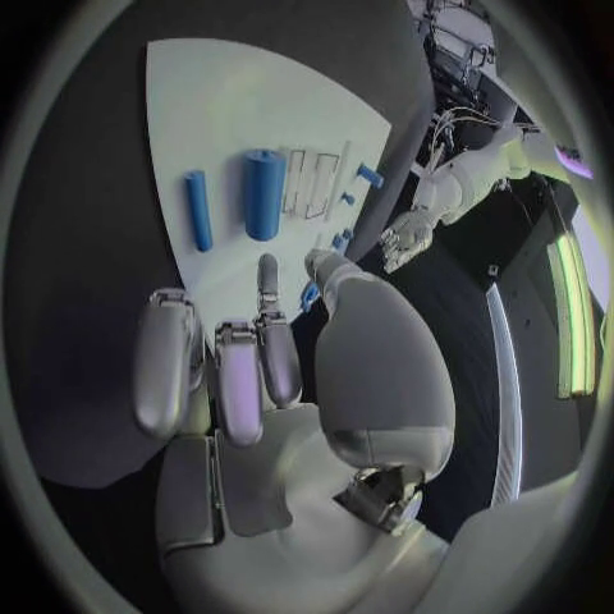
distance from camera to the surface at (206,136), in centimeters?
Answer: 8 cm.
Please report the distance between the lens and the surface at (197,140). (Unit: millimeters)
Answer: 81 mm.
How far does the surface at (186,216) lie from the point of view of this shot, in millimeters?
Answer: 107 mm.
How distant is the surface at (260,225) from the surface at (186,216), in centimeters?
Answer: 6 cm.
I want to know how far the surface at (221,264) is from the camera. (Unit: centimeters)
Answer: 16 cm.
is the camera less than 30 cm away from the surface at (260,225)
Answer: Yes.
